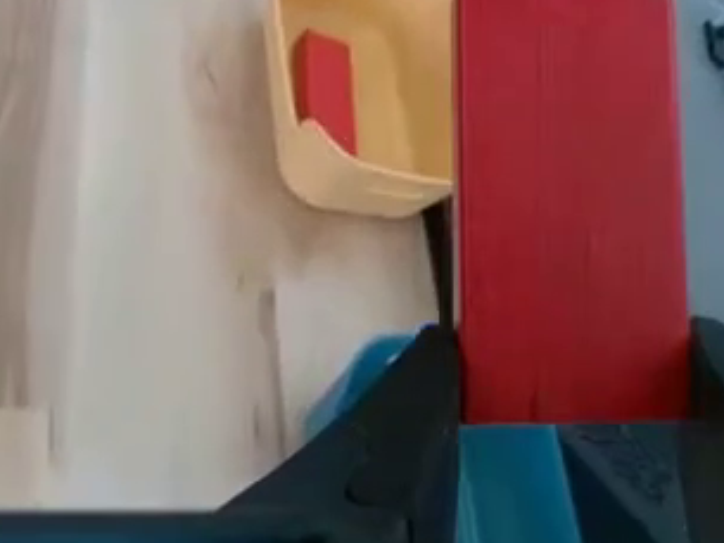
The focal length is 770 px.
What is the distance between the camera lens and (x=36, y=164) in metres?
0.344

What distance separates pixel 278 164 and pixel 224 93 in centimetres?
4.9

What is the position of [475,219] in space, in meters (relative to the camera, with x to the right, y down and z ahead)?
(0.015, -0.007, 0.102)

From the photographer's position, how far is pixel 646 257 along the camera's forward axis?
9.9 cm

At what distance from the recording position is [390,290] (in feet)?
1.354

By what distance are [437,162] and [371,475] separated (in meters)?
0.379

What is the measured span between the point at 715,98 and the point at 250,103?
9.104 feet

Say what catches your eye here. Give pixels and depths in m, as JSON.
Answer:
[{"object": "red block", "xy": [568, 188], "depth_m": 0.101}]

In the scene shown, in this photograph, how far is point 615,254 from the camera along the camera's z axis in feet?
0.328

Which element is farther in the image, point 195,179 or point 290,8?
point 290,8

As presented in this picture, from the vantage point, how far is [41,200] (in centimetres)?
33.9

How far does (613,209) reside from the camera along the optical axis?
0.329 ft

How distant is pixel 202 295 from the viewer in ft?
1.176

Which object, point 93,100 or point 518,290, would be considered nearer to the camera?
point 518,290

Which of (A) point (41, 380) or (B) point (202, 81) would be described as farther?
(B) point (202, 81)

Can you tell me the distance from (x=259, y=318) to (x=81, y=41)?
0.157m

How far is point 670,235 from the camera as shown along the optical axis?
99mm

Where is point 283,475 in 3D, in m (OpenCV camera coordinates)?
(-0.006, 0.017, 0.068)
